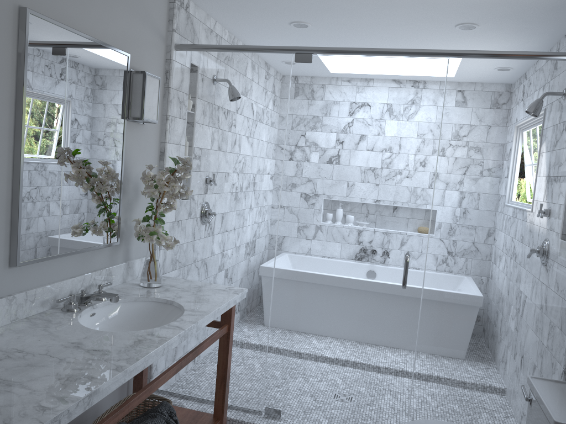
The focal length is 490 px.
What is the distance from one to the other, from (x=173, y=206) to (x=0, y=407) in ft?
4.68

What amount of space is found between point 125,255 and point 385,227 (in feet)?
15.2

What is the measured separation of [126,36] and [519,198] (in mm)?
13191

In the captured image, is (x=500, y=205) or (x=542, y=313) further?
(x=500, y=205)

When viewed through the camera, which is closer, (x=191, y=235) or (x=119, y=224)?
(x=119, y=224)

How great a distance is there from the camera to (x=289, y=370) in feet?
16.7

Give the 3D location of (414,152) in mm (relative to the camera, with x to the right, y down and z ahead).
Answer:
(1876, -857, 7004)

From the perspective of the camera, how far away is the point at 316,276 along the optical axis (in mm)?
5815

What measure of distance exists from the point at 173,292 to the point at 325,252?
4.26m

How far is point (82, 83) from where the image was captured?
215cm

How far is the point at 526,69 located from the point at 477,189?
1849 mm

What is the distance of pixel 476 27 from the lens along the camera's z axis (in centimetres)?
305

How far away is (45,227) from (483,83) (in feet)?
22.7

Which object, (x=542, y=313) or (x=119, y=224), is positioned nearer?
(x=119, y=224)

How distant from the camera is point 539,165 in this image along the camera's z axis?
5806 mm

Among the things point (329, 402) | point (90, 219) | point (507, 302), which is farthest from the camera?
point (507, 302)

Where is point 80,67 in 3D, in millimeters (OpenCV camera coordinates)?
(-879, -629, 2133)

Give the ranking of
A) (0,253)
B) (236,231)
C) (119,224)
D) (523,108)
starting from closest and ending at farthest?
(0,253)
(119,224)
(236,231)
(523,108)

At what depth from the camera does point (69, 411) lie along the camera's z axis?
132cm

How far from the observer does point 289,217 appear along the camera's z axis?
6991mm

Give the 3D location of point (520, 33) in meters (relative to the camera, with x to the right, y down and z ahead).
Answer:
(1.51, -1.13, 3.12)

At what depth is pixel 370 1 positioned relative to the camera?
277 centimetres

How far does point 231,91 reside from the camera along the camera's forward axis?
654 cm
